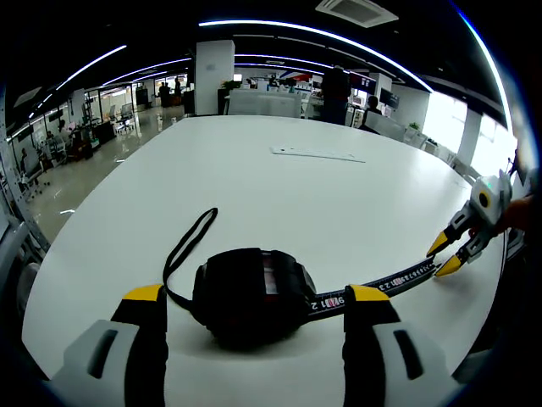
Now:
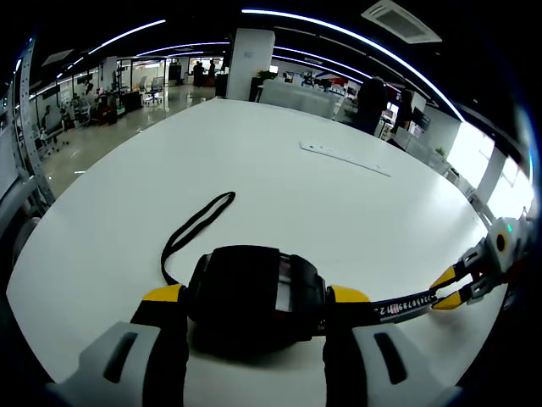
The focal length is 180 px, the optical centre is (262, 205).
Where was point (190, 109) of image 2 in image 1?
[163, 133]
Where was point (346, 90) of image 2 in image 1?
[312, 85]
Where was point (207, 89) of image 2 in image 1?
[176, 108]
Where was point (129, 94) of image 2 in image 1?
[100, 125]
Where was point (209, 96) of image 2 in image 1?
[179, 115]
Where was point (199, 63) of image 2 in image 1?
[164, 83]
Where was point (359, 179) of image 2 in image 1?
[334, 171]
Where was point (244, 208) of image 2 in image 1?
[229, 219]
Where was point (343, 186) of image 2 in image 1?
[319, 180]
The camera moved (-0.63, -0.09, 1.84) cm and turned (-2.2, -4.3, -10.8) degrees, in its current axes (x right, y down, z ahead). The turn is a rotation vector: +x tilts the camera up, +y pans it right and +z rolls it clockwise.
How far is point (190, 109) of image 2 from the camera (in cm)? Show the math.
Same point in image 1: (163, 133)
Lens distortion: too large to triangulate
Depth ≈ 60.7 cm
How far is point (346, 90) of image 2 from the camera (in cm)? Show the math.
Same point in image 1: (312, 85)
Lens distortion: too large to triangulate
Depth ≈ 455.7 cm
